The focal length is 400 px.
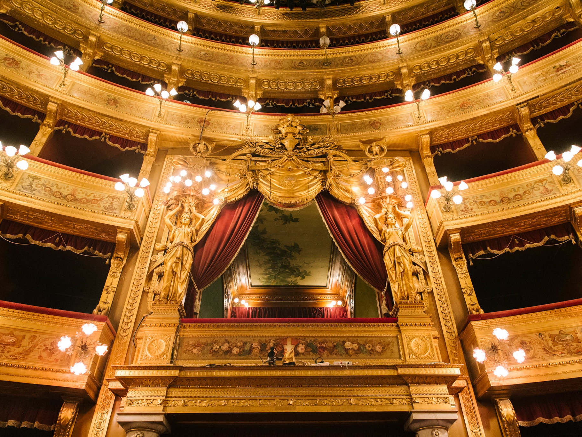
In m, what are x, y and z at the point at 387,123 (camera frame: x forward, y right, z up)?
(8.22, 1.98, 1.95)

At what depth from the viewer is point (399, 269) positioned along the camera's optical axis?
6053mm

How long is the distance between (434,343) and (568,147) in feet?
16.8

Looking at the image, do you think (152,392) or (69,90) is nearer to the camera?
(152,392)

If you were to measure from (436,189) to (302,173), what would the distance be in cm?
247

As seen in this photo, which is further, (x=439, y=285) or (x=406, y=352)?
(x=439, y=285)

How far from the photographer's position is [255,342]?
213 inches

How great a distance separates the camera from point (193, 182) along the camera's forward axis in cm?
721

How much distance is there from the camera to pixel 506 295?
25.3 feet

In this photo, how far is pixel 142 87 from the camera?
9.25 m

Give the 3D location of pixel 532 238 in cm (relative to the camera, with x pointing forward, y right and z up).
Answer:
(629, 381, -32)

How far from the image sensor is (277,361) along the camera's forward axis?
5.22 meters

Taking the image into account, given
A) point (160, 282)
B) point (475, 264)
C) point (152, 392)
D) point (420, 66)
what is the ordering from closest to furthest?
point (152, 392) < point (160, 282) < point (475, 264) < point (420, 66)

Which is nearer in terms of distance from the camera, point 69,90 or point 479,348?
point 479,348

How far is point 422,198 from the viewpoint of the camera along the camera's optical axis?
7.40 meters

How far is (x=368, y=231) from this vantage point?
7.06 meters

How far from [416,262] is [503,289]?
274cm

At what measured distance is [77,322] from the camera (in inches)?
205

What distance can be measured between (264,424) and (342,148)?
205 inches

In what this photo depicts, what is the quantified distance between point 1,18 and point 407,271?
9261mm

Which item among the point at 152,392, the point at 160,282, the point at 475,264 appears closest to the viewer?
the point at 152,392

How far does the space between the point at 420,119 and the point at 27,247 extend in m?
7.53

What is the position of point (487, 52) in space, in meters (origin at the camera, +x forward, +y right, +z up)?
(8.59, 4.23, 3.56)
